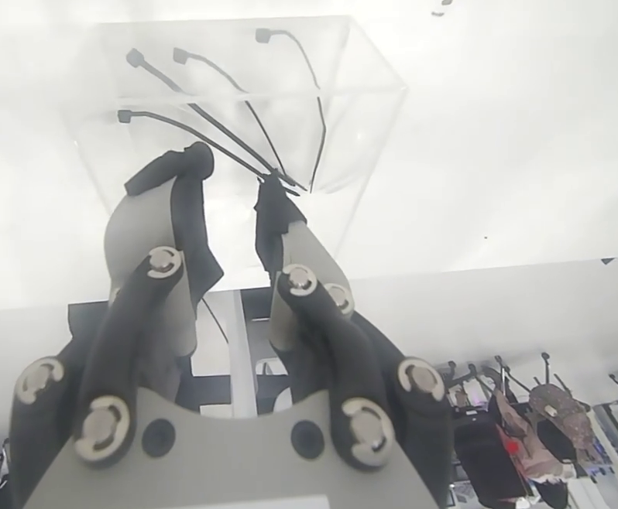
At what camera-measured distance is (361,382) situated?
78mm

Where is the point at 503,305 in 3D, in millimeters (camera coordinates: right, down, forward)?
(1187, 273, 2612)

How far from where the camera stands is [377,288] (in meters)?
2.067

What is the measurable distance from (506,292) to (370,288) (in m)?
0.888

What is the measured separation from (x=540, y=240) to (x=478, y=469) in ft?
12.929

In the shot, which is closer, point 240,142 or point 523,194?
point 240,142

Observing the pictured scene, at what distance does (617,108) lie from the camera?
0.186 m

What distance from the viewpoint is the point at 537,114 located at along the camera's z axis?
6.95 inches

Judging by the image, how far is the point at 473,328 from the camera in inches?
116.97

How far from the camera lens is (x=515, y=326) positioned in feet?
10.020

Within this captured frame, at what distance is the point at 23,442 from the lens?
0.061 m

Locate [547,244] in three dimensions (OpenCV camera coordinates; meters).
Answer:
(0.172, -0.013, 0.305)

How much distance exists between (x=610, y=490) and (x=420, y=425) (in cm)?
659.5

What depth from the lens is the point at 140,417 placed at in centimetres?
6.6

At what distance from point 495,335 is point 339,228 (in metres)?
3.345

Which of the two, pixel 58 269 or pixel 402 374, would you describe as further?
pixel 58 269

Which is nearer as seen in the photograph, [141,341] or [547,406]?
[141,341]
